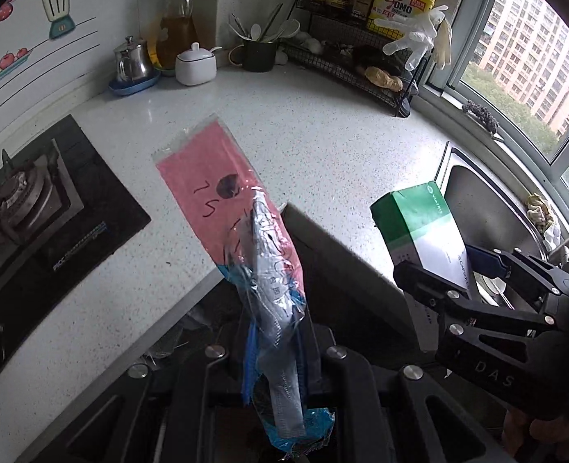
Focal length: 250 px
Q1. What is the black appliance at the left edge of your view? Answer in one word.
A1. Stove

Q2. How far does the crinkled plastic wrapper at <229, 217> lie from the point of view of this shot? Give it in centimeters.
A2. 10.7cm

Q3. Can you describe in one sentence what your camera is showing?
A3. A black gripper holds a pink and clear crumpled plastic wrapper over an open drawer or cabinet in a kitchen with speckled white counters, while another black gripper on the right holds a green and white item.

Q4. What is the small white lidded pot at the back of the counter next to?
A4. It is next to a shiny metal pot on the counter.

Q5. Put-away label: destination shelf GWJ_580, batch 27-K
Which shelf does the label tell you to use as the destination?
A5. The destination shelf is GWJ_580.

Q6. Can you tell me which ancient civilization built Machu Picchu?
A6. Machu Picchu was built by the Inca civilization.

